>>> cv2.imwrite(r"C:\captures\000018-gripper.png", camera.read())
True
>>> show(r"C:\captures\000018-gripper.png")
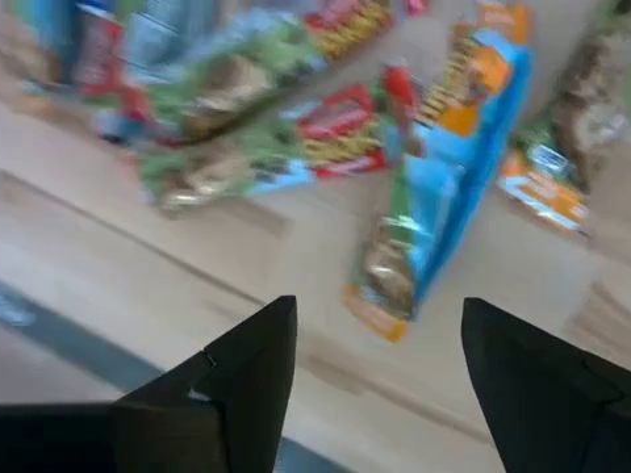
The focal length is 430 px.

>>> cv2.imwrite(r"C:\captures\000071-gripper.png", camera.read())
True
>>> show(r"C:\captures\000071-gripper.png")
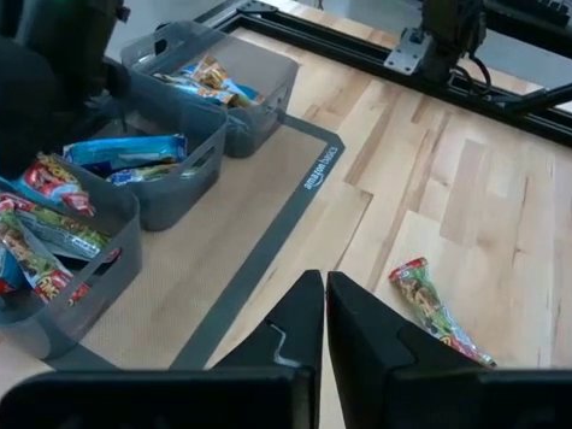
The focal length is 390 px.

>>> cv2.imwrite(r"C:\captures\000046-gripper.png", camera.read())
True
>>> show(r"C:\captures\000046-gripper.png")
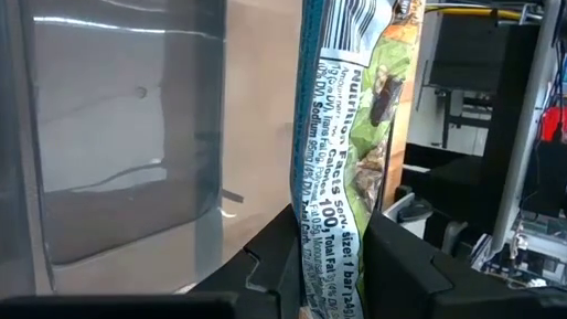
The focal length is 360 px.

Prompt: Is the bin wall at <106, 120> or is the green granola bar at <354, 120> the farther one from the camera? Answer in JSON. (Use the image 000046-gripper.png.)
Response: {"value": "bin wall"}

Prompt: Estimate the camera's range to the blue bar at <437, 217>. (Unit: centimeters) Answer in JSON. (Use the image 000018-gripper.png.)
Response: {"value_cm": 16.1}

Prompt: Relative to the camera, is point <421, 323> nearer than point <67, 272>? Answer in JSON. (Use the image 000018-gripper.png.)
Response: {"value": true}

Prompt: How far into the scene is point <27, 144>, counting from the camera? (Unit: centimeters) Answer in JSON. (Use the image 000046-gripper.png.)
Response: {"value_cm": 16.2}

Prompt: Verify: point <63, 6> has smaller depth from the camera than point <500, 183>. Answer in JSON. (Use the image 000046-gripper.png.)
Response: {"value": true}

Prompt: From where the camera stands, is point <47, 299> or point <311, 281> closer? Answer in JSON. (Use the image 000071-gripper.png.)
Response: {"value": "point <311, 281>"}

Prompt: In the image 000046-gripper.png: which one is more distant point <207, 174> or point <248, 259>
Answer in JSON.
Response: {"value": "point <207, 174>"}

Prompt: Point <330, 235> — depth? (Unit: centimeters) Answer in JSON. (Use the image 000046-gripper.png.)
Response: {"value_cm": 8.2}

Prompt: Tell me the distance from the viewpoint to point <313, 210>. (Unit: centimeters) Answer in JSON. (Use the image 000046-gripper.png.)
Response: {"value_cm": 8.2}

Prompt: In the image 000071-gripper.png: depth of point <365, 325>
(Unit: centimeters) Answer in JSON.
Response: {"value_cm": 7.2}

